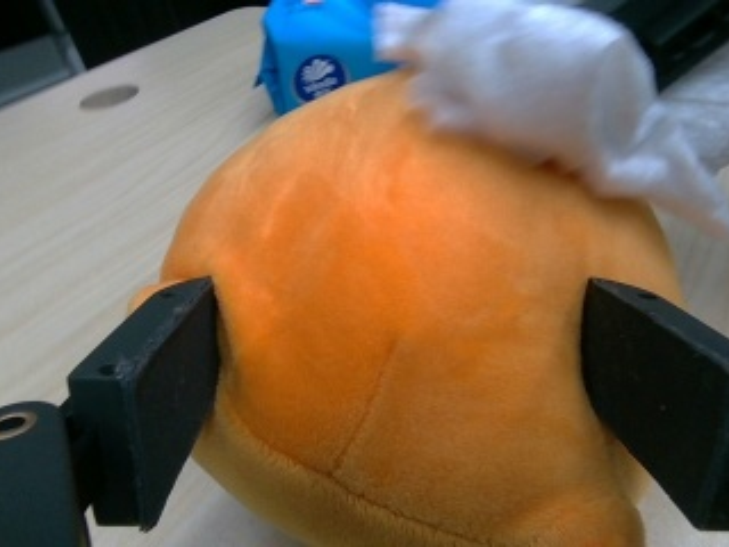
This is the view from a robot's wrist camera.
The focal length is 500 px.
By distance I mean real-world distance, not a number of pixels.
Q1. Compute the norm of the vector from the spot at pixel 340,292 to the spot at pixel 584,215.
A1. Straight line: 1.9 in.

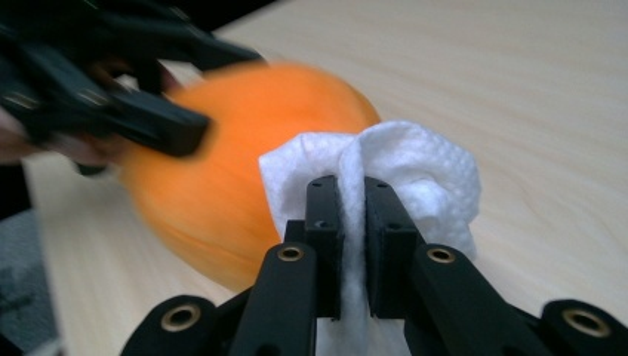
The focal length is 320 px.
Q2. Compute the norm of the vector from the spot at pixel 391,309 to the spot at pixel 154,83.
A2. Straight line: 7.1 in.

